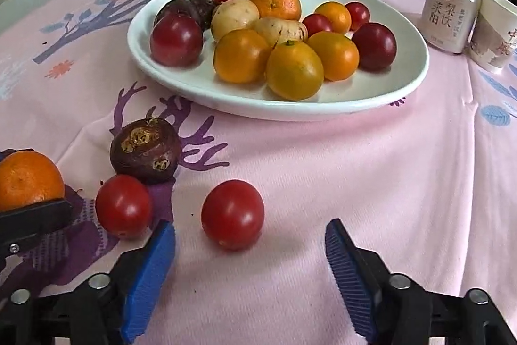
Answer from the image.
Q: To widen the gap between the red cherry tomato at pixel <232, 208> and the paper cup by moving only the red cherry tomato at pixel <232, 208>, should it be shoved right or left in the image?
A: left
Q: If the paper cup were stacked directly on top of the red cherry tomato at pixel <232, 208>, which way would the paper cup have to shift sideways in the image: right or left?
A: left
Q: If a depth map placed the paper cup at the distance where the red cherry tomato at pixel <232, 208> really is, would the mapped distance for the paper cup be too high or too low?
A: too low
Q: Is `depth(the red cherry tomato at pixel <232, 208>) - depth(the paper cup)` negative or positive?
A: negative
